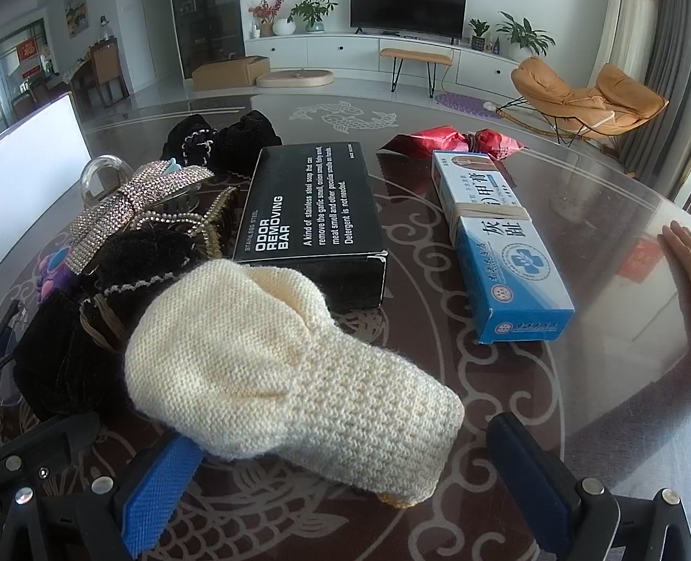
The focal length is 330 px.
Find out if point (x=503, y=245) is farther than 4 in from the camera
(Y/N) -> Y
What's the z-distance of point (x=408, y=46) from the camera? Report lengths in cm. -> 197.5 cm
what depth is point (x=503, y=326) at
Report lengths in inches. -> 4.6 in
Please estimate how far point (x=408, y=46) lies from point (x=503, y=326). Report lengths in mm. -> 2602 mm
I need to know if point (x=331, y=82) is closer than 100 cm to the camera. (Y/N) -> N
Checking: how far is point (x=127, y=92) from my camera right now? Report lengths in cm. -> 292.5 cm
